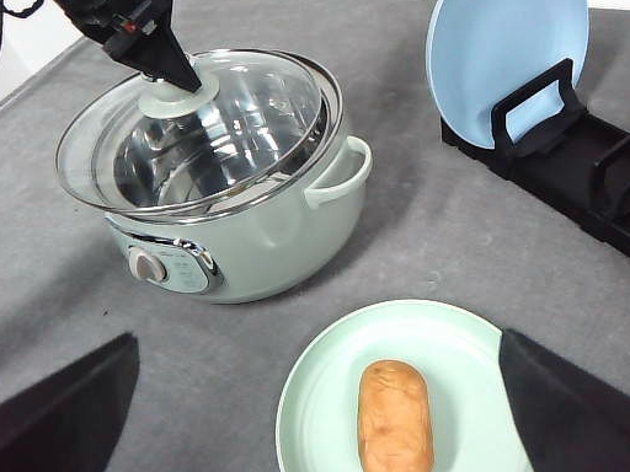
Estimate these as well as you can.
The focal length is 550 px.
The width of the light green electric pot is 22.1 cm.
